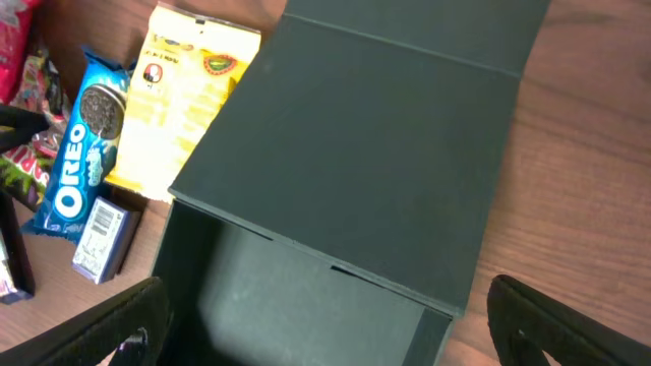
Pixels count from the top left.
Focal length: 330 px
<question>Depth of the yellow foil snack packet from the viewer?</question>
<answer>It's 11.1 in away.</answer>
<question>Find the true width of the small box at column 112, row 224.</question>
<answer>It's about 1.7 in across.</answer>
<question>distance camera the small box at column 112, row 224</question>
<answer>Estimated at 12.1 in.</answer>
